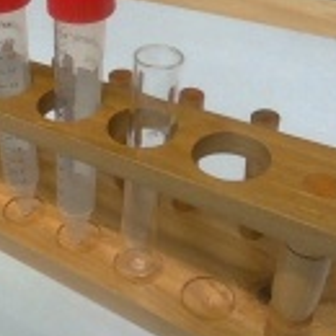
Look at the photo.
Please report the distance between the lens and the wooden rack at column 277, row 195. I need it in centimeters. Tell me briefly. 16 centimeters or so.
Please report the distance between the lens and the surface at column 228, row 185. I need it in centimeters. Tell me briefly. 17 centimeters or so.
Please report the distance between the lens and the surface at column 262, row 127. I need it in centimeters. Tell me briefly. 19 centimeters or so.
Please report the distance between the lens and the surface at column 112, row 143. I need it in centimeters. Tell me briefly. 18 centimeters or so.
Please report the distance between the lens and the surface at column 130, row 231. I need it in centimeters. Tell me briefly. 22 centimeters or so.
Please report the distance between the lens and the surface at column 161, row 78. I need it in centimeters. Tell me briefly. 17 centimeters or so.
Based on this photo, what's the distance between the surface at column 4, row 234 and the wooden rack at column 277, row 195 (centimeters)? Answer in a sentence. It's about 13 centimeters.
